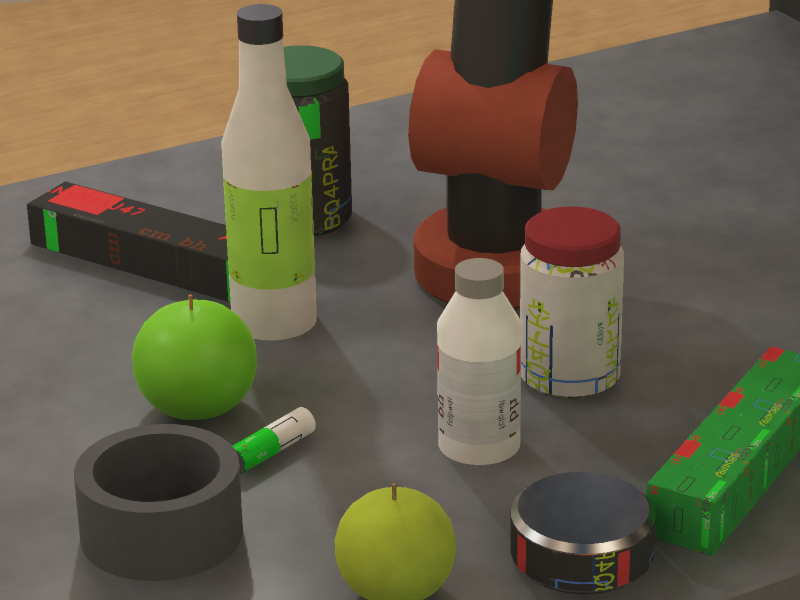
How much distance lies between the bottle at pixel <479, 368> and the spot at <354, 69>, point to point?
Options: 7.55 metres | 4.54 metres | 2.73 metres
2.73 metres
Tell me how far it is between the can at pixel <582, 532> and the jar at pixel <571, 302>.
Options: 0.21 metres | 0.36 metres
0.21 metres
I want to know how far the jar at pixel <571, 302> is from the camera.
Options: 0.86 metres | 0.49 metres | 0.28 metres | 1.51 metres
1.51 metres
Range to the can at pixel <582, 532>?
Options: 4.18 metres | 2.38 metres | 0.77 metres | 1.35 metres
1.35 metres
Is the bottle at pixel <479, 368> more than 2.2 metres from where the picture was taken?
Options: No | Yes
No
What's the 3D distance the spot at <14, 484> to the spot at <683, 459>?
Options: 0.08 metres | 0.42 metres | 0.24 metres | 0.14 metres
0.42 metres
I'd like the distance from the camera to the spot at <716, 318>.
Options: 3.36 metres | 0.80 metres | 1.64 metres | 6.87 metres
1.64 metres
